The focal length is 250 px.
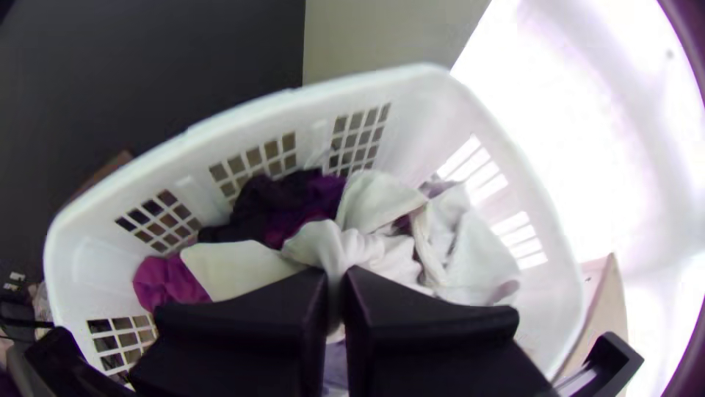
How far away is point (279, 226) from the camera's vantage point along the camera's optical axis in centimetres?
28.9

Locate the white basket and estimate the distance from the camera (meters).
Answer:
[243,121], 0.208 meters

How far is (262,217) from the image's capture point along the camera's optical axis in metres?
0.289

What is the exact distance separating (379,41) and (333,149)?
385mm

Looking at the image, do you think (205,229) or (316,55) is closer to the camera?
(205,229)

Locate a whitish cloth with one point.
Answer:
(334, 247)

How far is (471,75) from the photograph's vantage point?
386 mm

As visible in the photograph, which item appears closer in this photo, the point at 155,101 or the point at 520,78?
the point at 520,78

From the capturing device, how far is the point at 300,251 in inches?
4.20

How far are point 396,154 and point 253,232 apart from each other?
247 millimetres

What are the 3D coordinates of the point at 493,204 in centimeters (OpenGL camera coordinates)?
(21.9, -0.1, -30.0)

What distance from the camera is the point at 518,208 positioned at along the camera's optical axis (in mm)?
265

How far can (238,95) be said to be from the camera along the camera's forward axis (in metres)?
0.860

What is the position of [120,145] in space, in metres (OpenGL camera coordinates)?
(-0.799, 0.217, -0.672)

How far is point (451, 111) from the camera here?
301 mm

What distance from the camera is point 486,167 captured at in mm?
291

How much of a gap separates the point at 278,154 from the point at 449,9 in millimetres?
396

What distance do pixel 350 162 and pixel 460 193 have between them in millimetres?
168
